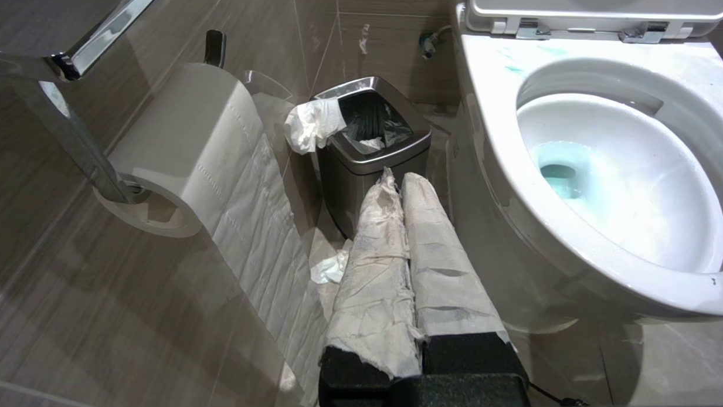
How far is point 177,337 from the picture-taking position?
1.251ft

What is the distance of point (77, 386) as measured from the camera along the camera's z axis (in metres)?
0.26

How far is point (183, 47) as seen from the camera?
344 millimetres

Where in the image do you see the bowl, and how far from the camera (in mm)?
(573, 251), 393 mm

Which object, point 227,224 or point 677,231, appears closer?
point 227,224

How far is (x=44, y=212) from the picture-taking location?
22.7cm

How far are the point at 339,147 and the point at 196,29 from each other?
0.33 metres

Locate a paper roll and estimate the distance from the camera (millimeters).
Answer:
(181, 146), 221 millimeters

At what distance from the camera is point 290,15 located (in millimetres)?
630

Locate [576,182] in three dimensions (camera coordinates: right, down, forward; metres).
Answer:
(0.391, -0.037, 0.689)

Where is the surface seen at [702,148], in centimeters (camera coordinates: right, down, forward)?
(48.9, -7.9, 54.2)

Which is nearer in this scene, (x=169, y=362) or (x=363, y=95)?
(x=169, y=362)

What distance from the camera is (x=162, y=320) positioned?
1.161 feet

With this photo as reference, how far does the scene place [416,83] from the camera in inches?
45.39

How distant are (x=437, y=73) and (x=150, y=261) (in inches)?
38.62

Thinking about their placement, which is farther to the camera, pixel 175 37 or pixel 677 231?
pixel 677 231

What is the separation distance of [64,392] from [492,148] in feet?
1.58

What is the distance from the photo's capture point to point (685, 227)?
51.1cm

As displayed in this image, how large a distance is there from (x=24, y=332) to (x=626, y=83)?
78.3 centimetres
